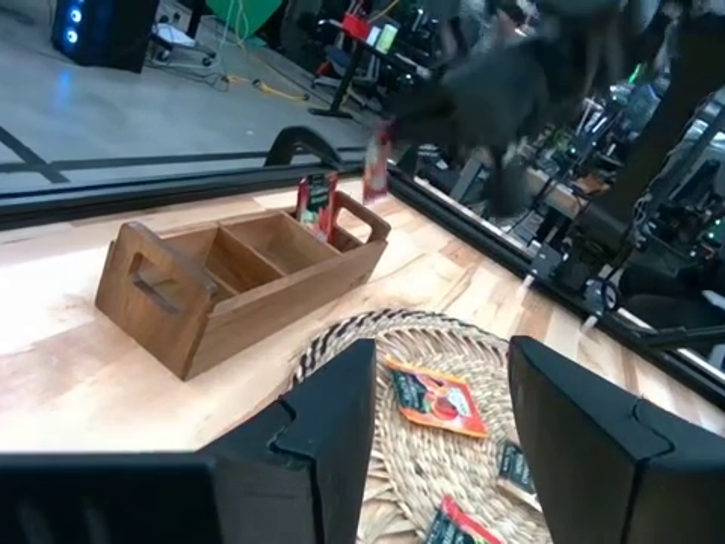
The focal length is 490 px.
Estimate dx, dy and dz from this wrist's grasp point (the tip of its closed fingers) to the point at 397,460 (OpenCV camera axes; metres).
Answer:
(0.004, 0.099, 0.199)

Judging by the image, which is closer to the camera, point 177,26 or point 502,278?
point 502,278

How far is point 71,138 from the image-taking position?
7.715ft

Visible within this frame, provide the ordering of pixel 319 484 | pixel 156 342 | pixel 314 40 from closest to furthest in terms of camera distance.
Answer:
pixel 319 484, pixel 156 342, pixel 314 40

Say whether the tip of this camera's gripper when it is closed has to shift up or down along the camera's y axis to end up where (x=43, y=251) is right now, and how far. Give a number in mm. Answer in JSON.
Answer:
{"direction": "up", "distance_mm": 33}

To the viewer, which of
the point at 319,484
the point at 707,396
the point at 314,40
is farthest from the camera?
the point at 314,40

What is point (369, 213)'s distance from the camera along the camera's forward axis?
0.476 meters

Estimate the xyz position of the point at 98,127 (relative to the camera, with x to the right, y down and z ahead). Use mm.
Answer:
(-1321, -726, 2571)

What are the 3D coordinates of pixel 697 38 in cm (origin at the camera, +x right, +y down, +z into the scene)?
(35.4, -24.7, 48.9)

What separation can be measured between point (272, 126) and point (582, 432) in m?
4.109

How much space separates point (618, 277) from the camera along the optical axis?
2.213 ft

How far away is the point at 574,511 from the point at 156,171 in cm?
264.1

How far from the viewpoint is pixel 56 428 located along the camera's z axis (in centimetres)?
23.7

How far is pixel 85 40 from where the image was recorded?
3.150 meters

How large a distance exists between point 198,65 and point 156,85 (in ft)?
2.675

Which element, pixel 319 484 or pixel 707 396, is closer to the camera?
pixel 319 484

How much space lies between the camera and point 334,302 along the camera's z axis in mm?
439

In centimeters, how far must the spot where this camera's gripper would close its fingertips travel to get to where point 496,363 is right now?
37.5

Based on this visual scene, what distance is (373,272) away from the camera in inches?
20.56

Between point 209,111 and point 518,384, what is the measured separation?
3825mm

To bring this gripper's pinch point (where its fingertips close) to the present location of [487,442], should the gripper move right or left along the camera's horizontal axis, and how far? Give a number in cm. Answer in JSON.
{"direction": "right", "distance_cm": 7.4}

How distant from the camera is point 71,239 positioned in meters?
0.354

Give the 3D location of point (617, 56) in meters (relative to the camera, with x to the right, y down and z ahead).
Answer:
(0.170, -0.144, 0.314)

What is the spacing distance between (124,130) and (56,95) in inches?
14.49

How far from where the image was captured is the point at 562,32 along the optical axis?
12.37 inches

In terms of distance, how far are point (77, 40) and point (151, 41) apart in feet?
2.227

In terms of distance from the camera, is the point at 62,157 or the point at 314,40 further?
the point at 314,40
